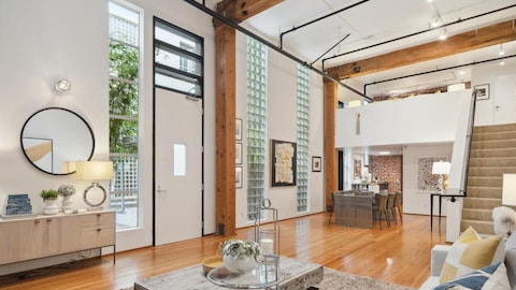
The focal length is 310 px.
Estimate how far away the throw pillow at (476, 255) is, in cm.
164.9
